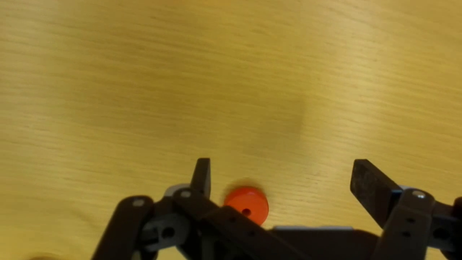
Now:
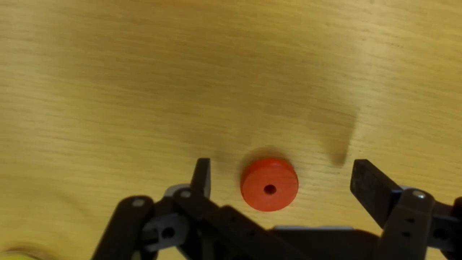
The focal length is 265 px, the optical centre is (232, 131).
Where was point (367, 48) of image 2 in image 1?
[317, 109]
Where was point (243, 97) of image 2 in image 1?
[226, 141]
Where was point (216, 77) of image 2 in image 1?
[206, 126]
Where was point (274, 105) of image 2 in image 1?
[250, 147]
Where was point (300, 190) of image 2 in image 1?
[271, 213]
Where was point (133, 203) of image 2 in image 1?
on the gripper
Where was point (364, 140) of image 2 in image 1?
[319, 175]
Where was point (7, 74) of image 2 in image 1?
[48, 121]
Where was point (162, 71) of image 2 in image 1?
[166, 121]
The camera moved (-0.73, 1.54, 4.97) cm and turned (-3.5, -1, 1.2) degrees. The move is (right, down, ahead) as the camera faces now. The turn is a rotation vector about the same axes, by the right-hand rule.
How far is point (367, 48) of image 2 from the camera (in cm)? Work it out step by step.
In image 1: (317, 109)
Lens distortion: small
With the camera's turn undone = (317, 109) rotated by (3.5, 1, -1.2) degrees = (322, 91)
Parallax in x = 322 - 367 = -45 px
Pixels from centre = 322 - 232 = 90 px
Depth = (focal length · move right - pixels from centre · move ahead) / parallax = (265 · (-0.73) - 90 · 4.97) / (-45) = (-193.45 - 447.3) / (-45) = -640.75 / (-45) = 14.2 cm
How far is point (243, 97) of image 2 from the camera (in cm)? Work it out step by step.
In image 1: (226, 141)
Lens distortion: small
With the camera's turn undone = (226, 141) rotated by (3.5, 1, -1.2) degrees = (231, 125)
Parallax in y = 125 - 97 = 28 px
Pixels from centre = 125 - 131 = -6 px
Depth = (focal length · move down - pixels from centre · move ahead) / parallax = (265 · 1.54 - (-6) · 4.97) / 28 = (408.1 - (-29.82)) / 28 = 437.92 / 28 = 15.6 cm
